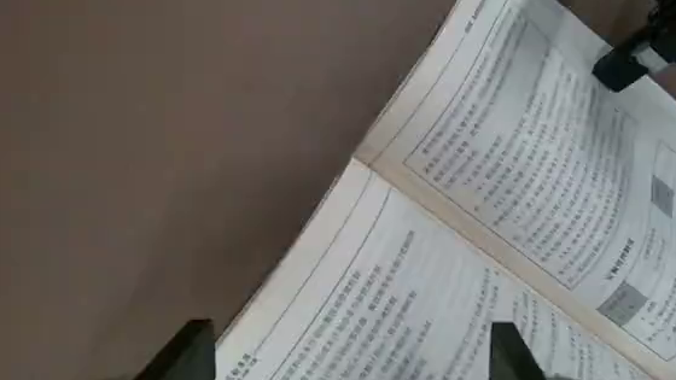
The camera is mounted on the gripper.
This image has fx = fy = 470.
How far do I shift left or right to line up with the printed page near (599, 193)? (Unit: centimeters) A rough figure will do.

13 cm right

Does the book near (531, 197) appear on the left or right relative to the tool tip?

right

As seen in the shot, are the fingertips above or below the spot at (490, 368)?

above

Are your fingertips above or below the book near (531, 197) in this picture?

below

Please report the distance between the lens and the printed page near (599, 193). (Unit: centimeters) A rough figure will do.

26 cm

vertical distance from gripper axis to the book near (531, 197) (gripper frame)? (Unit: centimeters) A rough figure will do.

3 cm up

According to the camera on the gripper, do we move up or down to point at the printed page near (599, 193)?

up

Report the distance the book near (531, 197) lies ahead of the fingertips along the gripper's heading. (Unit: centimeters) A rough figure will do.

9 cm

